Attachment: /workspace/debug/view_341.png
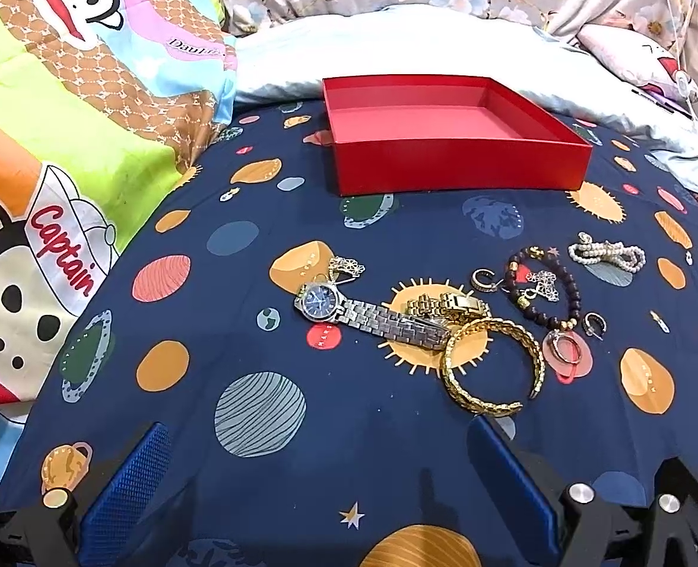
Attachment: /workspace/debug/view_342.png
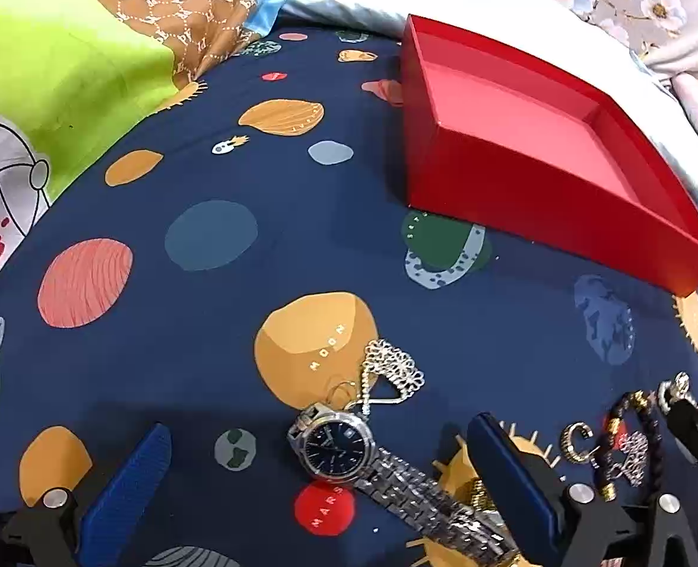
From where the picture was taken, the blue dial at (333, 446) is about 10.4 centimetres away.
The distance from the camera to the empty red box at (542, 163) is 14.7 centimetres.
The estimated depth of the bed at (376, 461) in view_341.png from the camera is 15.0 centimetres.
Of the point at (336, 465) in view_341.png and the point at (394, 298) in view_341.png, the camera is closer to the point at (336, 465) in view_341.png.
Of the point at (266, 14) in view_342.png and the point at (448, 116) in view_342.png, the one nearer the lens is the point at (448, 116) in view_342.png.
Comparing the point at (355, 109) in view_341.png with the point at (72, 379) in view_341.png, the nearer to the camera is the point at (72, 379) in view_341.png.
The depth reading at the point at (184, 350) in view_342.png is 11.9 centimetres.
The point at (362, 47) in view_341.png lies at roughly 62.4 centimetres from the camera.
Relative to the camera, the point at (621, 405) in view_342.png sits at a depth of 13.4 centimetres.
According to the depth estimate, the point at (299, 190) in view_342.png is 17.3 centimetres from the camera.
